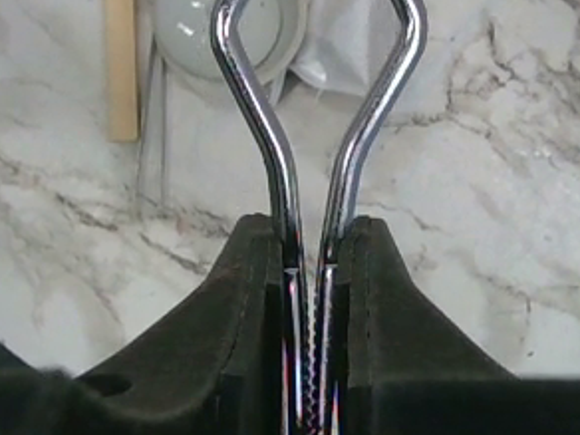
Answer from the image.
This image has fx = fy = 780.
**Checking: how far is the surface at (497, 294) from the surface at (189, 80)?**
I get 166 mm.

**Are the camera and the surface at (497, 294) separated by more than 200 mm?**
Yes.

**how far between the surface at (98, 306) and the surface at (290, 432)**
Straight line: 246 mm.

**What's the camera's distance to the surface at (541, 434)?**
About 33 mm from the camera.

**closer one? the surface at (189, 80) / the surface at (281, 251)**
The nearer one is the surface at (281, 251).

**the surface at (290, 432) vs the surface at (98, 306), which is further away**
My answer is the surface at (98, 306).

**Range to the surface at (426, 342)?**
I'd say 86 mm.

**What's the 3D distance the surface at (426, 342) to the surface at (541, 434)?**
Roughly 53 mm.

